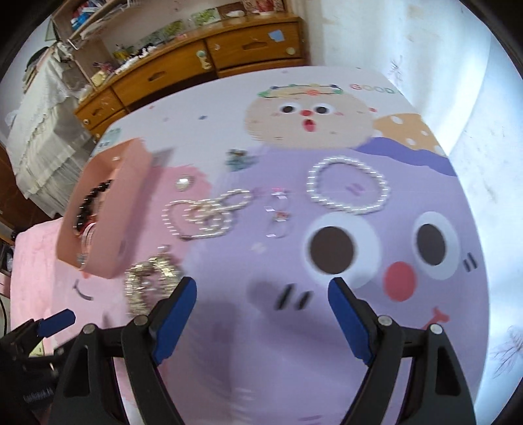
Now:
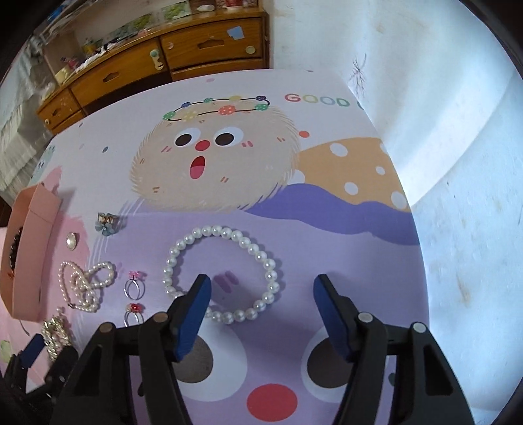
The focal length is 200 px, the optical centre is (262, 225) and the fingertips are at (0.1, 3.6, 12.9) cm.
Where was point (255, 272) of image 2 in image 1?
[371, 183]
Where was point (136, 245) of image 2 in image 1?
[273, 173]
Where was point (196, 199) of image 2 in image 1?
[317, 143]
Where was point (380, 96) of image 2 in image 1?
[415, 85]
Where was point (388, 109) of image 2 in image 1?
[422, 94]
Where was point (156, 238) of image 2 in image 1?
[292, 167]
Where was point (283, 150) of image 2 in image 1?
[364, 118]
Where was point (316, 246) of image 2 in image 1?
[401, 170]
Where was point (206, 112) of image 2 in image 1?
[296, 93]
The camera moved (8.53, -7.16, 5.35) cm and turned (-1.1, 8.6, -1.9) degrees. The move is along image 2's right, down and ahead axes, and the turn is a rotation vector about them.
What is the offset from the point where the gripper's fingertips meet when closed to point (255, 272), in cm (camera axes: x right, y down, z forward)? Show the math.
In image 1: (371, 183)
Lens distortion: too large to triangulate
Depth by eye ≈ 12.9 cm
Right of the camera = (x - centre x) × depth / focal length = (255 - 262) × 12.9 / 200 = -0.5 cm
Down from the camera = (y - centre y) × depth / focal length = (272 - 225) × 12.9 / 200 = 3.0 cm
From the fingertips = (right, down, depth) - fingertips = (-0.5, 3.0, 12.9) - (0.1, 3.6, 12.9) = (-0.6, -0.6, 0.0) cm
Between the fingers? yes
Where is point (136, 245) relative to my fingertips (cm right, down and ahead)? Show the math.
In image 1: (273, 173)
Lens distortion: too large to triangulate
Depth by eye ≈ 13.8 cm
Right of the camera ≈ -10.2 cm
Down from the camera ≈ 1.6 cm
From the fingertips = (right, down, depth) - fingertips = (-10.2, 1.6, 13.8) - (0.1, 3.6, 12.9) = (-10.3, -2.0, 0.9) cm
Between the fingers? no
